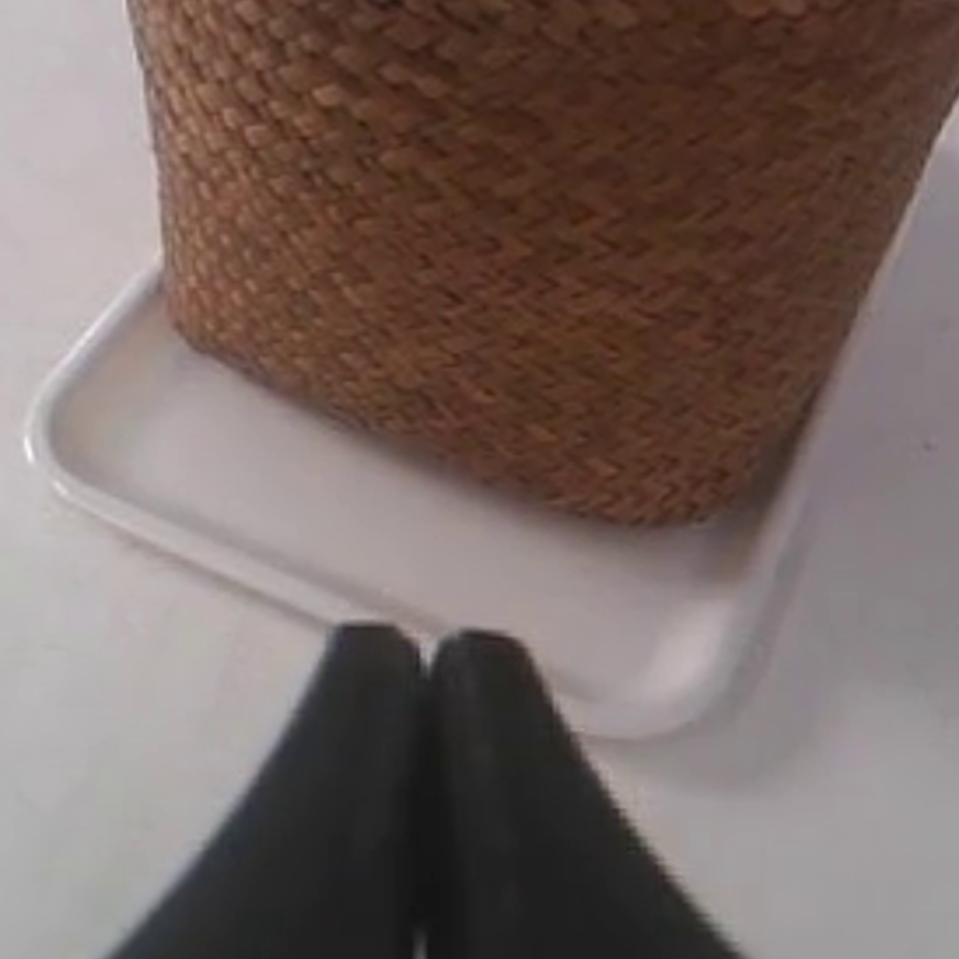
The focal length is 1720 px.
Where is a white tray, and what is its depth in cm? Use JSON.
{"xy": [285, 502], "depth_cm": 44.6}
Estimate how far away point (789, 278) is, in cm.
37.3
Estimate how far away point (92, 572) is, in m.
0.43
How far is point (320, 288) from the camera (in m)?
0.40
